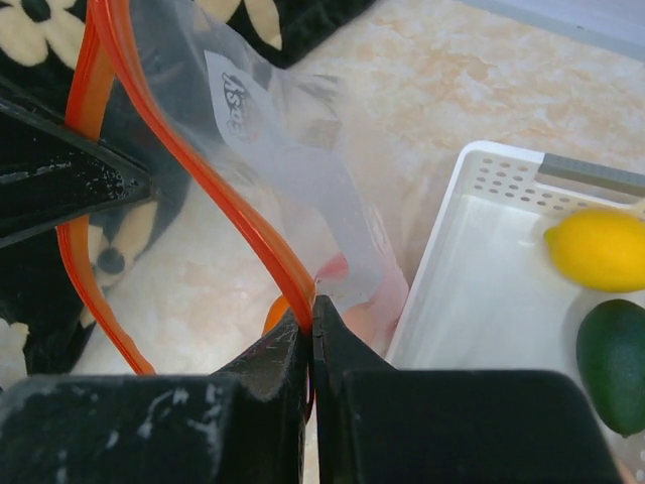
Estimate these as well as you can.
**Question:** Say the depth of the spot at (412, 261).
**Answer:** About 0.403 meters from the camera.

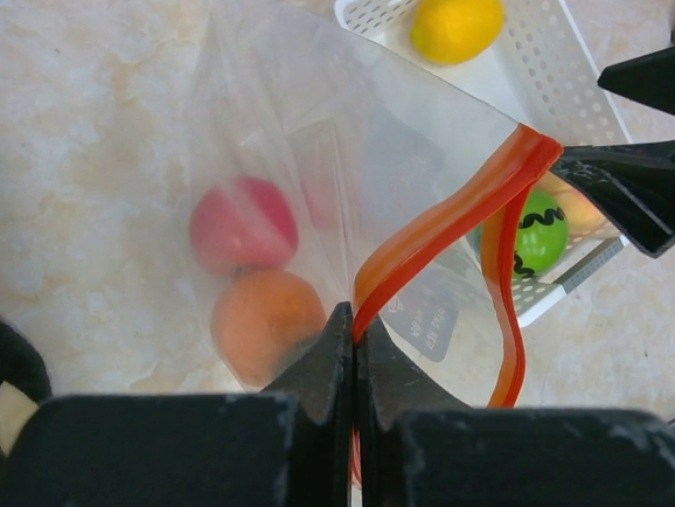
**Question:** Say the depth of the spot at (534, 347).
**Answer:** About 0.463 meters from the camera.

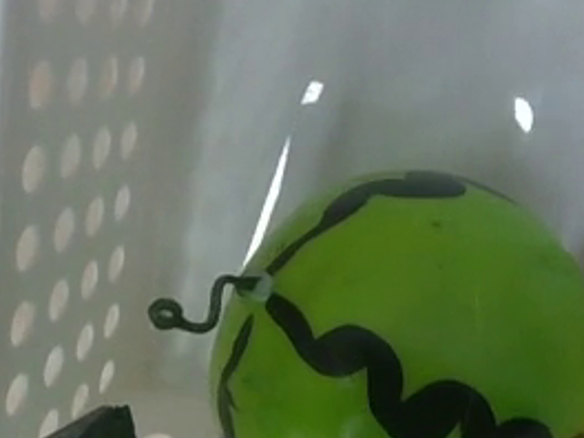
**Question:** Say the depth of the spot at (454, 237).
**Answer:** About 0.158 meters from the camera.

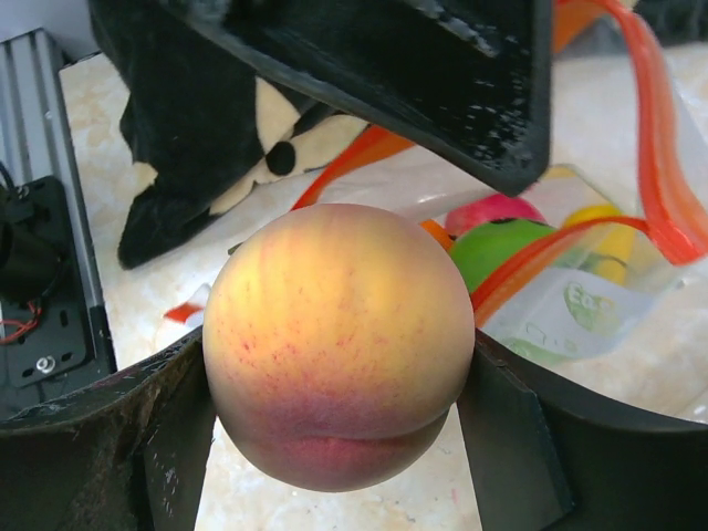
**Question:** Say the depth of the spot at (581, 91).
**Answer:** About 0.404 meters from the camera.

